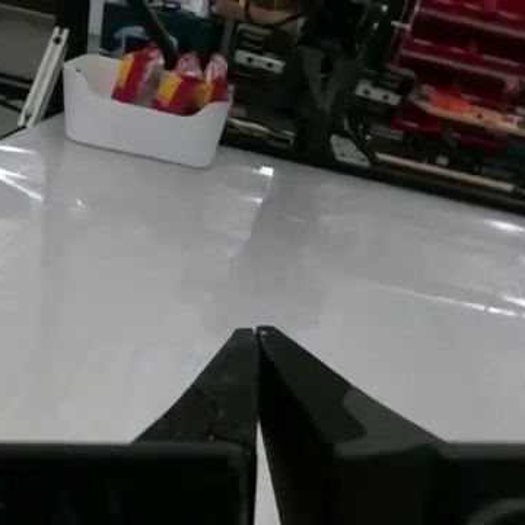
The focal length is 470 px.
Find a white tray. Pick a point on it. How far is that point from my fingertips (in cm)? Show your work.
Where the fingertips would meet: at (252, 345), depth ≈ 10.9 cm
White tray: at (111, 124), depth ≈ 53.2 cm
Forward = object depth - fingertip depth = 53.2 - 10.9 = 42.3 cm
Right of the fingertips ≈ -11.9 cm
Down from the fingertips ≈ -17.7 cm
Straight-line distance = √(forward² + right² + down²) = √(42.3² + (-11.9)² + (-17.7)²) = 47.4 cm
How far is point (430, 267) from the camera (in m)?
0.451
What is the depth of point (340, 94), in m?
0.442
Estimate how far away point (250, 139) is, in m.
0.665
